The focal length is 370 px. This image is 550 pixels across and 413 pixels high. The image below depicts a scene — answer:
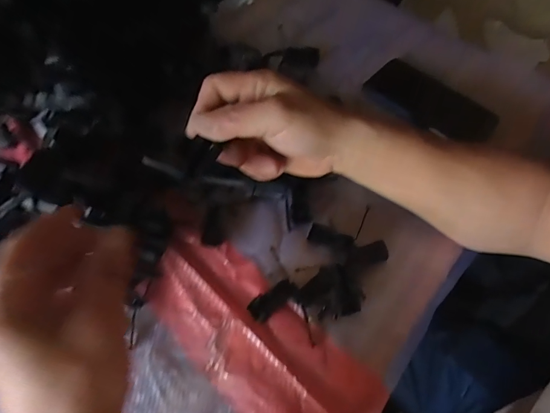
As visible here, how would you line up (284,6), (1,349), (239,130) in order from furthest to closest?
(284,6), (239,130), (1,349)

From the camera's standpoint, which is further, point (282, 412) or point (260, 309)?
point (260, 309)

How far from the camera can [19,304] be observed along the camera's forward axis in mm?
196

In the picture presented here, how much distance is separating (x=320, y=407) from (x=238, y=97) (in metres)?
0.258

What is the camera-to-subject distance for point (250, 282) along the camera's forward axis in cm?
36.5

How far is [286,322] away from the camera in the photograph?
33.7 cm

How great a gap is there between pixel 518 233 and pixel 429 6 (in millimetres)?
837

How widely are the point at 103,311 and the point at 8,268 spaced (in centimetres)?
4.9

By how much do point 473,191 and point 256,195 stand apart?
0.700 ft

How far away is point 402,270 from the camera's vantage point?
1.175ft

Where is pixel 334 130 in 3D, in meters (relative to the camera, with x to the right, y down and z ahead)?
(0.048, -0.057, 0.290)

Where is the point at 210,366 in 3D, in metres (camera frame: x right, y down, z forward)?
(-0.053, 0.140, 0.325)

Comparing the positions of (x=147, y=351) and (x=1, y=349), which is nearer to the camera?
(x=1, y=349)

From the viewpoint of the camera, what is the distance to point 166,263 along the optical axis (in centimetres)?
38.0

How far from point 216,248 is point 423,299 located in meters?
0.211

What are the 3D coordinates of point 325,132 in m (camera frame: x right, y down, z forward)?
(0.041, -0.055, 0.287)

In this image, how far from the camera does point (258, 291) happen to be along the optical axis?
358 mm

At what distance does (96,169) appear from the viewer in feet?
1.287

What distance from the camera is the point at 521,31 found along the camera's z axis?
34.44 inches

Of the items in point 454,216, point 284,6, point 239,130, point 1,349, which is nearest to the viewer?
point 1,349

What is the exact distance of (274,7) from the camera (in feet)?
1.865

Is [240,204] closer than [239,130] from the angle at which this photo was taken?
No

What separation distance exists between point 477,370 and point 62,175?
49.3 centimetres
